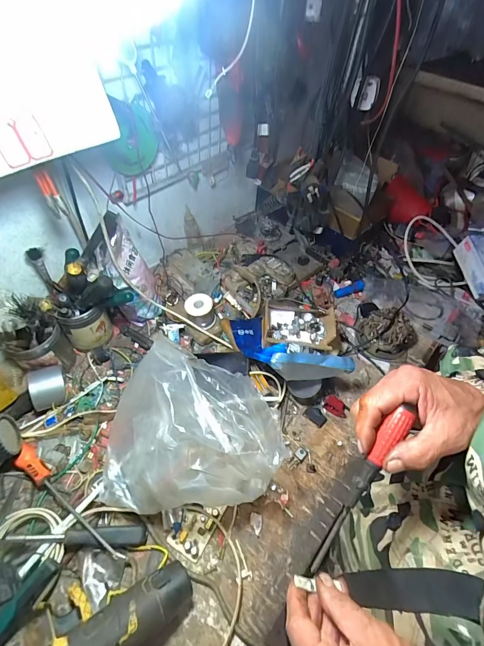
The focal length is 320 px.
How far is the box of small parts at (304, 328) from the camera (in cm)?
58.0
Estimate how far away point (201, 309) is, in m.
0.587
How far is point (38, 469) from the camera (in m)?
0.427
